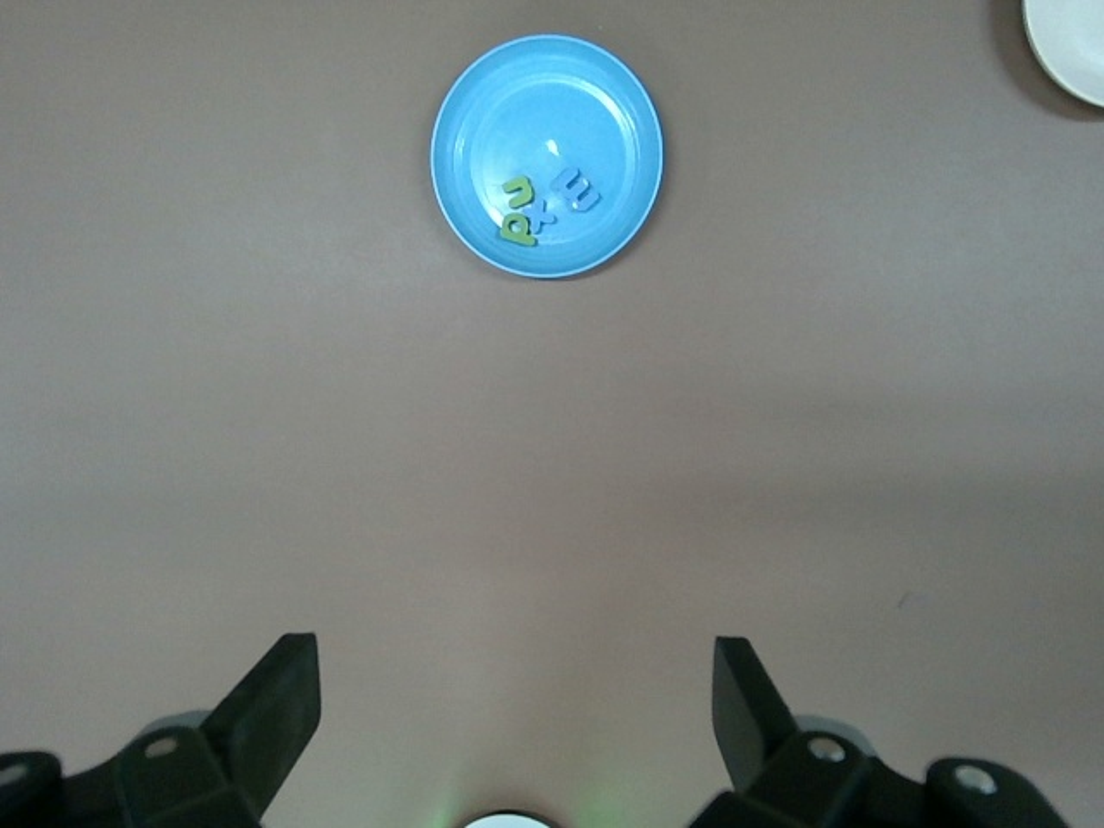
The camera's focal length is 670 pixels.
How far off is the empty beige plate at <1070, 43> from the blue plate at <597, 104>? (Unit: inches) 15.1 inches
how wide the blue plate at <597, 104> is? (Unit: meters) 0.198 meters
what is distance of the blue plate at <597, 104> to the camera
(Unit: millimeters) 573 millimeters
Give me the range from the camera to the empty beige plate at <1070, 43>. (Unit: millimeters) 540 millimeters
